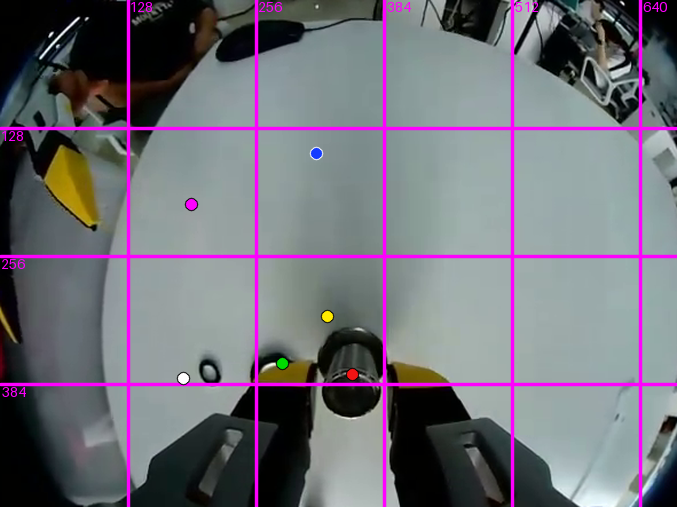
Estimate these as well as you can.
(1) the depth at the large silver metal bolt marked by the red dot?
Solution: 68 mm
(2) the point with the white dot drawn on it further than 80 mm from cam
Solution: yes
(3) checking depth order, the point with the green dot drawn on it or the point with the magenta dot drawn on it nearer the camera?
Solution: the point with the green dot drawn on it
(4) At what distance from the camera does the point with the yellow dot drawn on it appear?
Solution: 134 mm
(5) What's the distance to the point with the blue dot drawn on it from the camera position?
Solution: 158 mm
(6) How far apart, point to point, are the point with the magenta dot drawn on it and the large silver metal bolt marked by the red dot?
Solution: 167 mm
